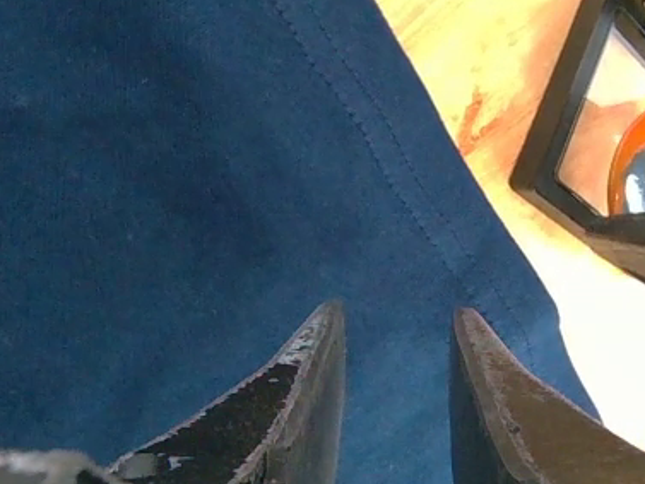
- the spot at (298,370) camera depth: 4.2 inches.
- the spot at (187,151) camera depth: 6.1 inches.
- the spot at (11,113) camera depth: 5.4 inches.
